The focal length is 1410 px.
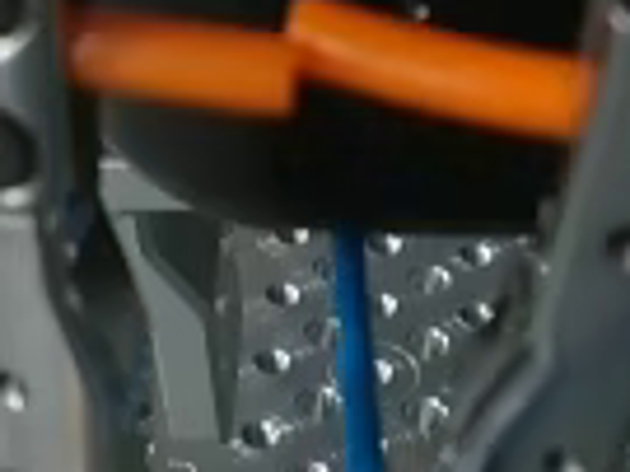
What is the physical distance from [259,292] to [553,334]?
230 mm

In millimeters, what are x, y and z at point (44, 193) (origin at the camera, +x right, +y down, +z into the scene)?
(-12, -2, 62)

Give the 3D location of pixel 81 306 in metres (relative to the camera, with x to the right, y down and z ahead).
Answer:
(-0.011, 0.003, 0.067)

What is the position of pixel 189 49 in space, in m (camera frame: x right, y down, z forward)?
(-0.005, -0.007, 0.058)

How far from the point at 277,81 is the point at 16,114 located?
0.01 meters

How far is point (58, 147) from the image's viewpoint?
61mm

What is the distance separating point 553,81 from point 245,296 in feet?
0.76

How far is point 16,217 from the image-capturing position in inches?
2.44

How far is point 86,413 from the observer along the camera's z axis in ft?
0.23

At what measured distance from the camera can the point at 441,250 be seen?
305 mm

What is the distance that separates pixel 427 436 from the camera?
0.856 feet

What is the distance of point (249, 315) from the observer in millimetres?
285

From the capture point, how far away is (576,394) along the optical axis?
64 millimetres

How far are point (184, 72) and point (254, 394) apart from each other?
21.3cm

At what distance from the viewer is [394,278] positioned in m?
0.30

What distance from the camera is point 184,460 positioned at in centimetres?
25.2
